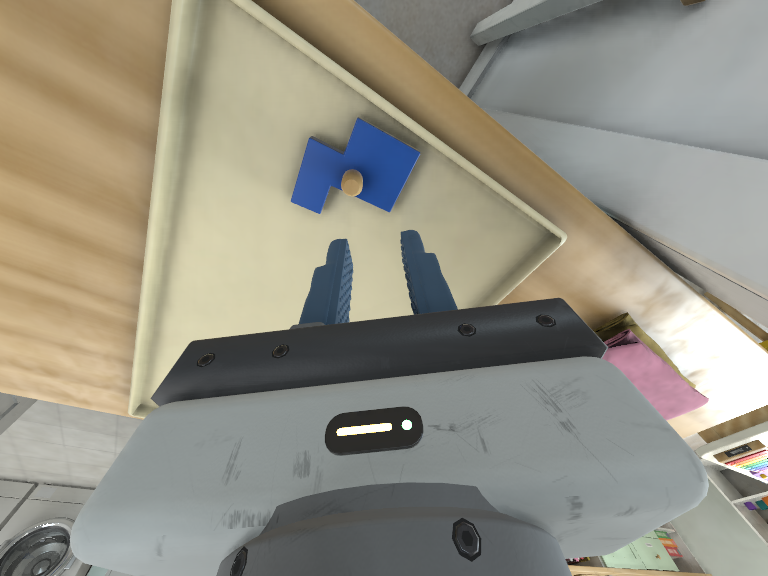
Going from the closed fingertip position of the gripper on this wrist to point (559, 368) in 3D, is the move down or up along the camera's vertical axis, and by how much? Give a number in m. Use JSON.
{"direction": "down", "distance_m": 0.041}

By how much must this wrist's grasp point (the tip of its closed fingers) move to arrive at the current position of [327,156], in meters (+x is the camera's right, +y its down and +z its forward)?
(-0.030, -0.058, 0.005)

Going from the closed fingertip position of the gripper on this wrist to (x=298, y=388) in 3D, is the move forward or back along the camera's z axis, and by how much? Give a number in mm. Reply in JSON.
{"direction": "back", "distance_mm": 98}

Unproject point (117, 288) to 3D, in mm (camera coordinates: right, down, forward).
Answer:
(-230, 0, 233)

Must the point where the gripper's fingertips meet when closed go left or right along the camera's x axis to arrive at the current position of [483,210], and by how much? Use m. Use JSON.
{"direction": "right", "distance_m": 0.080}

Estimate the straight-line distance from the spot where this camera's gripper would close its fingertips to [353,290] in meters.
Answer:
0.086

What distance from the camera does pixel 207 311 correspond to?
248mm

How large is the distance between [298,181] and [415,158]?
0.252 ft

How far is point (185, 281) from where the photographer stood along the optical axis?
0.227 meters

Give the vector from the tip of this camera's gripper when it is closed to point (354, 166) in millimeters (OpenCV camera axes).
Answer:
(-14, -54, 9)

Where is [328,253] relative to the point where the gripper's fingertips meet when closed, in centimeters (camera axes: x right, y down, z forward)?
(-2.5, 0.5, -1.8)

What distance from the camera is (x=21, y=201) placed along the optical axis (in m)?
0.187

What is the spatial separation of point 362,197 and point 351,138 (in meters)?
0.036

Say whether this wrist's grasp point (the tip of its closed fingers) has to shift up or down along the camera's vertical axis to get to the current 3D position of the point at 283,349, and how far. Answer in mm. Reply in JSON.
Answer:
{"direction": "down", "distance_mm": 40}

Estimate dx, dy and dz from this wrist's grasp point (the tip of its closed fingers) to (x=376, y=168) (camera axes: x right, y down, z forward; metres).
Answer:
(0.000, -0.053, 0.011)

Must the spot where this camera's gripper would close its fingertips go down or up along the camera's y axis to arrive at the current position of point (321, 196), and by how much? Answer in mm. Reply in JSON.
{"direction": "up", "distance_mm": 39}

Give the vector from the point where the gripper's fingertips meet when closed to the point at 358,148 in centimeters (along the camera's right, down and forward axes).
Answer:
(-1.1, -6.2, 0.3)

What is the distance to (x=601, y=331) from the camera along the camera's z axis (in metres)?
0.281

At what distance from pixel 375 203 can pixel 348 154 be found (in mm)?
35

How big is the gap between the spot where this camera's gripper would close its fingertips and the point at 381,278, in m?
0.075
